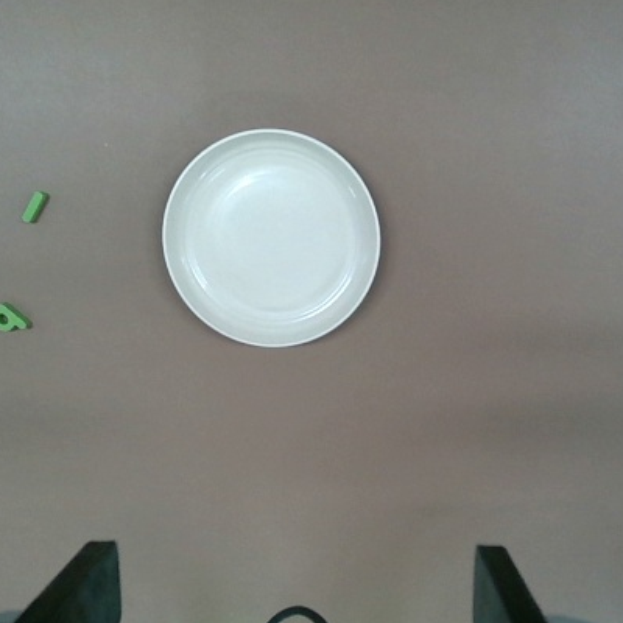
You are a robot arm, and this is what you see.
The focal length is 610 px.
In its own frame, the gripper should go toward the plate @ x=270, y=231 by 5.3 cm left and 11.3 cm up.
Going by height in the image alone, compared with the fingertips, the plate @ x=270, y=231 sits higher.
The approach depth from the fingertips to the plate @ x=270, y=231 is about 42.4 cm.
